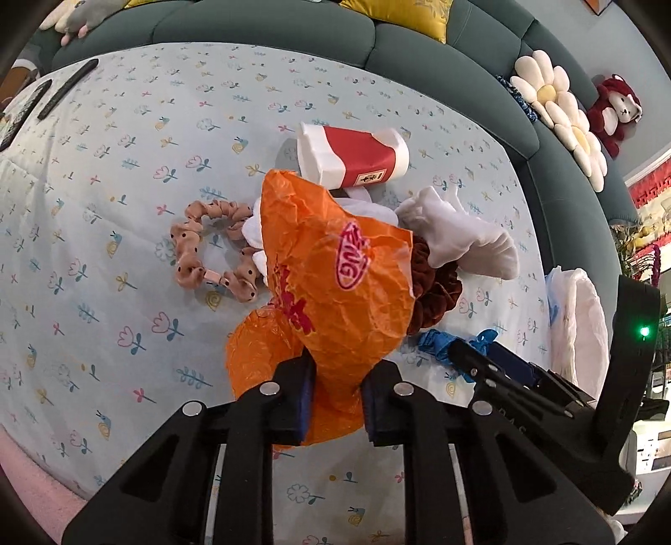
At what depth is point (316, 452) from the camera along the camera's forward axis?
141 mm

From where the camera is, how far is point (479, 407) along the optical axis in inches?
2.47

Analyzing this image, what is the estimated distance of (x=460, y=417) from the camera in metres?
0.066

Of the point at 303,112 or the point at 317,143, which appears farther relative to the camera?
the point at 303,112

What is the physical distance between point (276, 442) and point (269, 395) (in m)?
0.015

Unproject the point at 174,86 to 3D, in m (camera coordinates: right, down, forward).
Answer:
(-0.194, -0.222, 0.201)

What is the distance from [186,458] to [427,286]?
165 millimetres

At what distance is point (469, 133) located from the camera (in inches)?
13.10

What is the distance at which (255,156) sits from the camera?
200 mm

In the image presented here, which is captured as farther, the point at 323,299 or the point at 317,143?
the point at 317,143

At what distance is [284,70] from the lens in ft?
0.846

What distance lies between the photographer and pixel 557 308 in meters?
0.255

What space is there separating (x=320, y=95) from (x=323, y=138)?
0.399 ft

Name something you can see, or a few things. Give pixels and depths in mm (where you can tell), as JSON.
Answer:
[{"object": "orange bag", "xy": [336, 285], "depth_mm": 74}, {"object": "red cup", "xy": [357, 157], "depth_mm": 182}, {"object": "counter", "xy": [105, 189]}]

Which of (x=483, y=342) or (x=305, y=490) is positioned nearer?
(x=305, y=490)

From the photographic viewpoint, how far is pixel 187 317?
145 millimetres

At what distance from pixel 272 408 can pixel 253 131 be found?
0.756ft

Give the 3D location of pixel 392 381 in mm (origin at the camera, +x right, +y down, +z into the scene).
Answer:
(19, 37, 81)
